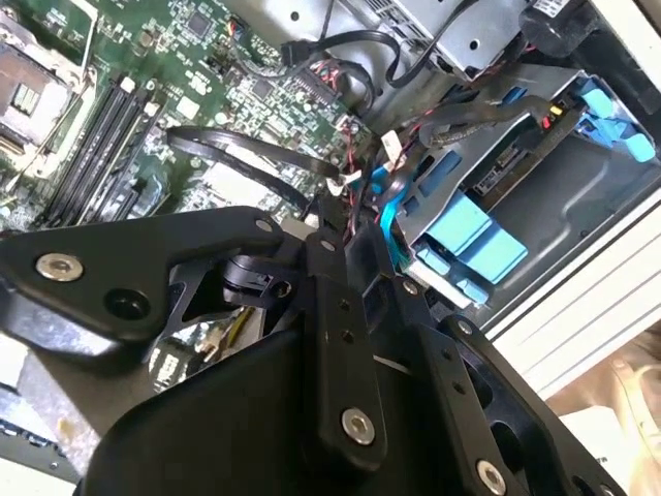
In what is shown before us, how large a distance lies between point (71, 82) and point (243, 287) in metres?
0.277

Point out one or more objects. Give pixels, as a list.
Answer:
- blue flat wire [387,209]

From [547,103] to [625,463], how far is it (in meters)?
0.614

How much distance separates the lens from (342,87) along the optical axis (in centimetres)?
30.5

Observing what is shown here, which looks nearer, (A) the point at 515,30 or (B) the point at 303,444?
(B) the point at 303,444

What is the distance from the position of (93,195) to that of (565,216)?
0.336m

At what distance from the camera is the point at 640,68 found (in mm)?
174

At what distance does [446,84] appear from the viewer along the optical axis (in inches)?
12.43

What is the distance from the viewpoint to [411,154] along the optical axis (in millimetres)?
225

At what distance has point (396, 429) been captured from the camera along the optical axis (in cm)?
7.5

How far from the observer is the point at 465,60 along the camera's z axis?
0.226 m

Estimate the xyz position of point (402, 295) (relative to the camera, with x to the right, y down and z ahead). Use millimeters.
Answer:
(21, 14, 117)

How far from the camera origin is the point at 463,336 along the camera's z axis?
0.110m

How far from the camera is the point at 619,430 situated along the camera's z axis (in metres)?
0.574

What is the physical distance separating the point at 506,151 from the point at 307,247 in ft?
0.448

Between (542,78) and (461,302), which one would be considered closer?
(542,78)

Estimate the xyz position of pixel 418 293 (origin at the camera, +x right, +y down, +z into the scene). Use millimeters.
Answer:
(26, 14, 120)
